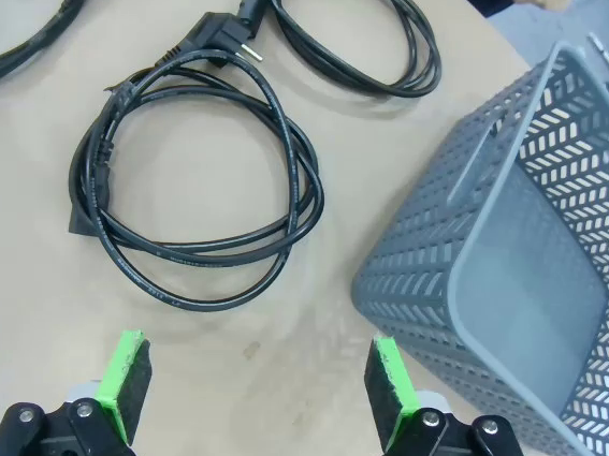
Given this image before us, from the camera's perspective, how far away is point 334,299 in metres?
0.264

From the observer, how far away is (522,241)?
0.315 m

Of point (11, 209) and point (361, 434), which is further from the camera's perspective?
point (361, 434)

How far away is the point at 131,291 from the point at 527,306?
0.323 metres

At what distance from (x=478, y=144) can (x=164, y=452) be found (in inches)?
11.24

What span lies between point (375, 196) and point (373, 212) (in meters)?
0.012

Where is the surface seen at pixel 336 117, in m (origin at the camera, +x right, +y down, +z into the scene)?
(0.024, -0.083, 0.285)

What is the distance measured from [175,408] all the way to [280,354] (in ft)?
0.259

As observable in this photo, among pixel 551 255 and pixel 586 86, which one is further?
pixel 551 255

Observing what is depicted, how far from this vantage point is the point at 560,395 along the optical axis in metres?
0.310

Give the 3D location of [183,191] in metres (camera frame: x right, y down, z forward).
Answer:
(-0.080, -0.024, 0.247)

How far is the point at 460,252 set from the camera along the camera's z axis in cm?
15.0

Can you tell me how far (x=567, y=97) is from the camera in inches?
9.36

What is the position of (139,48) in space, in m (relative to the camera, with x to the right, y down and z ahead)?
(-0.122, -0.135, 0.252)

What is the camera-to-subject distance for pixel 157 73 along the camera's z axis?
22.3cm

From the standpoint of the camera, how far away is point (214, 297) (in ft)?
0.795

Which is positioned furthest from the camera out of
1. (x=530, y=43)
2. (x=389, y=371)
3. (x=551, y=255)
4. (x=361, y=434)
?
(x=530, y=43)

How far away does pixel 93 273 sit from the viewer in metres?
0.224

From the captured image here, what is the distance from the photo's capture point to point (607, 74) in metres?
1.780

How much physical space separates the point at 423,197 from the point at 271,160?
107mm

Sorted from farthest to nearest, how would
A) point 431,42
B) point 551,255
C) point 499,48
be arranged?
1. point 499,48
2. point 551,255
3. point 431,42

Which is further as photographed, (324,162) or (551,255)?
(551,255)

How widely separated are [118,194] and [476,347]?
22.5 centimetres
